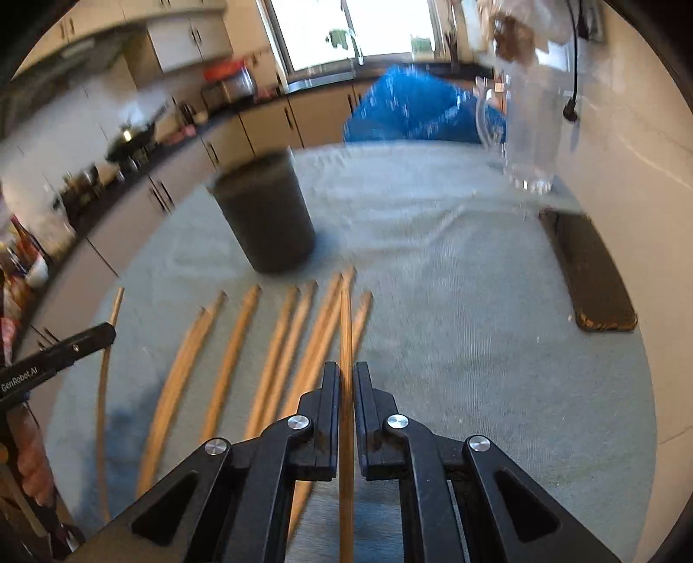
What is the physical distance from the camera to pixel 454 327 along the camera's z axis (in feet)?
0.596

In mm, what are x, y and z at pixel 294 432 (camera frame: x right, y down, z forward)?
(-14, 40, 73)

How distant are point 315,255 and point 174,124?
1.931 m

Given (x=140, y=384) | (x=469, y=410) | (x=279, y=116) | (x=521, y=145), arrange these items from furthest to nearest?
1. (x=279, y=116)
2. (x=521, y=145)
3. (x=140, y=384)
4. (x=469, y=410)

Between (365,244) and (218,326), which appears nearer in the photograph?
(218,326)

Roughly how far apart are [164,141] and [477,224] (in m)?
1.695

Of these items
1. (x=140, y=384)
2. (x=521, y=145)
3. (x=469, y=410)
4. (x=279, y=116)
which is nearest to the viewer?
(x=469, y=410)

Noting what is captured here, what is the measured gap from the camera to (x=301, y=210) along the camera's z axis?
0.230 metres

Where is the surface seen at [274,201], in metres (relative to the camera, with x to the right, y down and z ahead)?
(-0.055, -0.081, 0.203)

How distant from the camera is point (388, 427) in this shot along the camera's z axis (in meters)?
0.075

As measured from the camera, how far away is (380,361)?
179 mm

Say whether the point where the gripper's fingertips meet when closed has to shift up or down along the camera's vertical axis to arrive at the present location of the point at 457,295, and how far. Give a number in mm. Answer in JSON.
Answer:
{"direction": "up", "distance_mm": 40}

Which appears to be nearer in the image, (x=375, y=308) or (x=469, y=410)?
(x=469, y=410)

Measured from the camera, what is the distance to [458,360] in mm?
166

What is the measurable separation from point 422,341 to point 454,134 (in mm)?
454

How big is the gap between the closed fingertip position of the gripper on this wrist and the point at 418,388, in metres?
0.062

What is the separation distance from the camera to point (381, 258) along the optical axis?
23.8 cm

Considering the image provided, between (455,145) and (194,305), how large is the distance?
1.533ft

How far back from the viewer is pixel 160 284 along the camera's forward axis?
0.296 m

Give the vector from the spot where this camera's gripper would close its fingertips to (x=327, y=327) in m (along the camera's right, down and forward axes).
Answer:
(-0.012, -0.016, 0.071)

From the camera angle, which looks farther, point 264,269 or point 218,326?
point 264,269

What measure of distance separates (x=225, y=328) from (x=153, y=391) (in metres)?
0.100

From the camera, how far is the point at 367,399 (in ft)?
0.301

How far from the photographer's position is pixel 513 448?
12.0cm

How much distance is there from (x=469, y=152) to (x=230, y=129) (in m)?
1.423

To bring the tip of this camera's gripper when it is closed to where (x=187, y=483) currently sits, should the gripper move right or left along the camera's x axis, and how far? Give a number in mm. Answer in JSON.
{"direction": "left", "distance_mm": 43}

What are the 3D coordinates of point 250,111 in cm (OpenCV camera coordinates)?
(-53.4, -111.0, 121.3)
